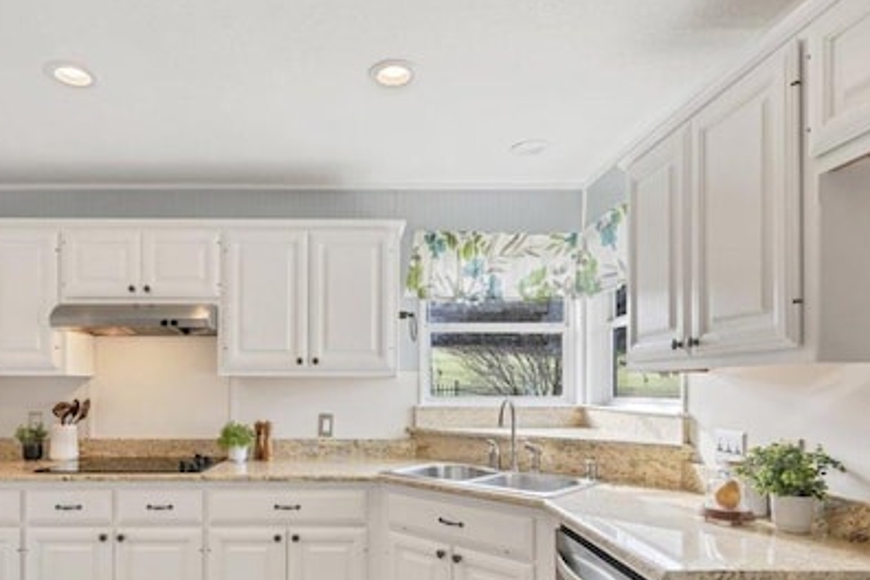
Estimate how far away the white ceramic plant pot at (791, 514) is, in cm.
187.6
